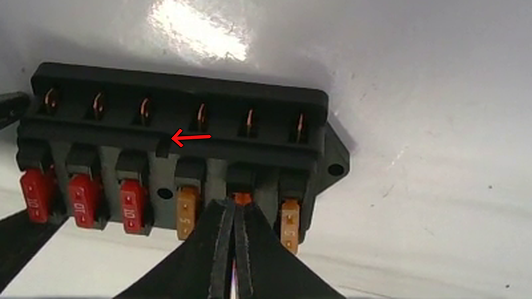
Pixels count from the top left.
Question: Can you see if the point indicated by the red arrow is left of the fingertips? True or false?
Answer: true

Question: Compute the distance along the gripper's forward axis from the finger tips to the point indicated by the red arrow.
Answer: around 0.7 inches

